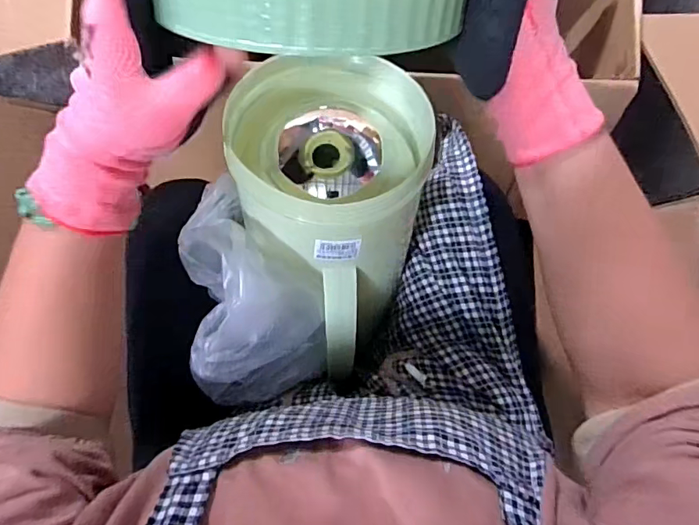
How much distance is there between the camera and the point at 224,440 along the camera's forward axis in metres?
0.309

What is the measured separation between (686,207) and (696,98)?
1.387 ft

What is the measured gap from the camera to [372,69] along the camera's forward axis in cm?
37.7

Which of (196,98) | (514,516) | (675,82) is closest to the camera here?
(196,98)

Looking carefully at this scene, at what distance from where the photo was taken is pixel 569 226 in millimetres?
272

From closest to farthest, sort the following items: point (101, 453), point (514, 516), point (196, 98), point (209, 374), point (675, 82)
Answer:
1. point (196, 98)
2. point (514, 516)
3. point (101, 453)
4. point (209, 374)
5. point (675, 82)

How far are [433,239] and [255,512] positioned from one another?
261mm

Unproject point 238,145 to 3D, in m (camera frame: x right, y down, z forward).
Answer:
(-0.082, -0.087, 0.373)

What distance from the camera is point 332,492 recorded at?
0.909 feet

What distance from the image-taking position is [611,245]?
27.0cm

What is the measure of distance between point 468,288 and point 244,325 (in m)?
0.199

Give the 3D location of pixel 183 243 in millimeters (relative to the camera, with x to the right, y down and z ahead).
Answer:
(-122, -14, 367)

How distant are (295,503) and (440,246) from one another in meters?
0.243

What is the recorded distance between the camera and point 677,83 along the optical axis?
76.9cm

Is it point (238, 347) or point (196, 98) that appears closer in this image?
point (196, 98)

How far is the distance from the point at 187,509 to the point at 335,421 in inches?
3.81

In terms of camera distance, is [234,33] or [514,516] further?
[514,516]

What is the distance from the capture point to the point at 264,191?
0.329 metres

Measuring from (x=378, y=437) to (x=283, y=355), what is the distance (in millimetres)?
127

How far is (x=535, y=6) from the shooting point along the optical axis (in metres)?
0.220

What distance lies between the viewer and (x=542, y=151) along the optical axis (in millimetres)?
259

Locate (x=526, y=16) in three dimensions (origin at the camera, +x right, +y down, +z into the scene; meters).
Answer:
(0.077, -0.107, 0.220)

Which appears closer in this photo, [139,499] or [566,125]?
[566,125]
